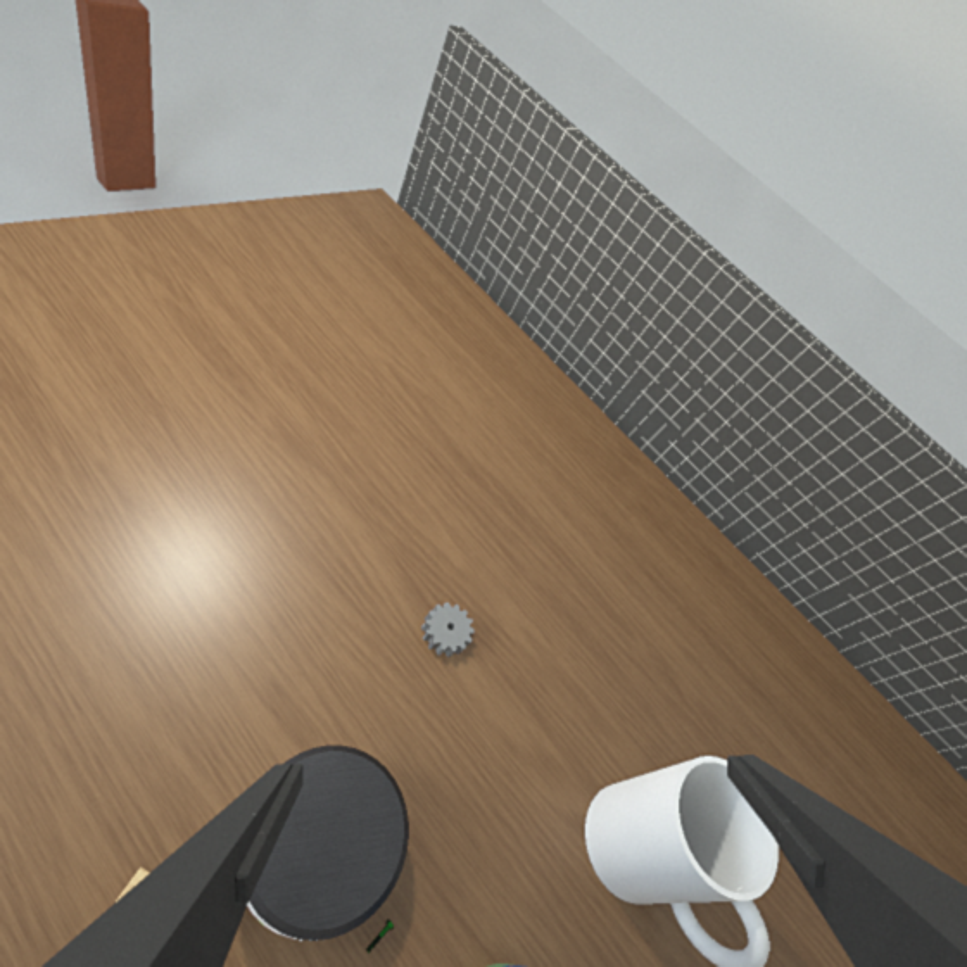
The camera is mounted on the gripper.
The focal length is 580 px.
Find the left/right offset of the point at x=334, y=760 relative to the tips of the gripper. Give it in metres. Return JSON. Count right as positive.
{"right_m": -0.084}
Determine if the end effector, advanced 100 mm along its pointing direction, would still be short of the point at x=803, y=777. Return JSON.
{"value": true}
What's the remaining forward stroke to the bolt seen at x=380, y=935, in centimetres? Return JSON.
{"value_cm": 14.0}
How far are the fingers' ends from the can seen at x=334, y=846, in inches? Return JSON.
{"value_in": 7.7}
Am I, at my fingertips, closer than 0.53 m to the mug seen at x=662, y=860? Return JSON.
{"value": true}
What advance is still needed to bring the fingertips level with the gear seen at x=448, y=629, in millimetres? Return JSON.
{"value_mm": 255}
